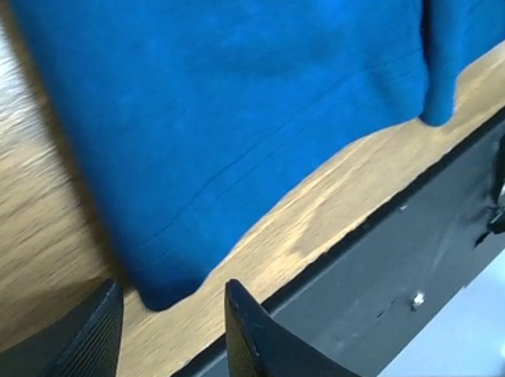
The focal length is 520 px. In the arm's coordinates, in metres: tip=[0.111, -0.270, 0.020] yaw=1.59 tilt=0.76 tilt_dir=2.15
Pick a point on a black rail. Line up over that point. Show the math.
Black rail: pixel (384, 261)
Where the gripper would land: (165, 289)
Gap right in the picture ~ 0.147 m
Gap up in the picture ~ -0.054 m (measured in the arm's xy plane; from this camera angle, the point appears above the landing spot)
Picture right, in the arm's axes = (cos(yaw), sin(yaw)) = (cos(1.59), sin(1.59)) = (-0.019, 1.000)
Picture up, in the arm's axes = (-sin(yaw), cos(yaw)) = (-1.000, -0.019)
Move = gap right * picture right + gap up * picture up = 0.147 * (-0.019, 1.000) + (-0.054) * (-1.000, -0.019) = (0.051, 0.148) m
Goal = tip + move = (0.111, -0.270) + (0.051, 0.148) = (0.162, -0.122) m
Length of the move = sqrt(0.051**2 + 0.148**2) = 0.157 m
Lined up to begin with (within 0.02 m)? 0.157 >= 0.02, so no
